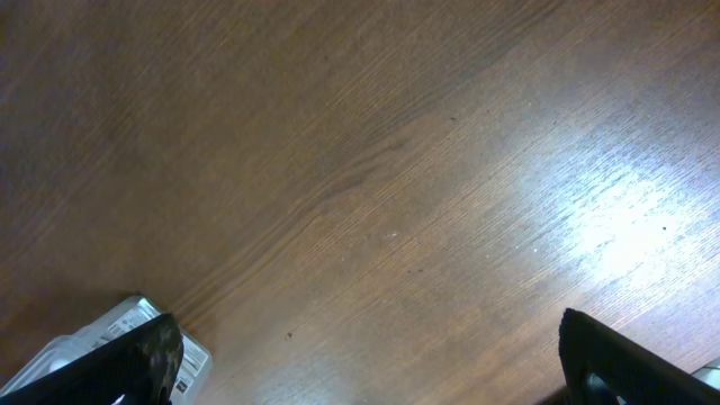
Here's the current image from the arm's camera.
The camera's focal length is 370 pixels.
Question: At what distance from the camera does the spot at [174, 79] appear?
Answer: approximately 32.3 centimetres

Question: What's the distance from my viewpoint to the spot at [646, 344]?
Answer: approximately 36.6 centimetres

Question: Range to the spot at [459, 278]?
Answer: approximately 35.7 centimetres

Question: Depth reading at the spot at [196, 117]?
Answer: approximately 33.0 centimetres

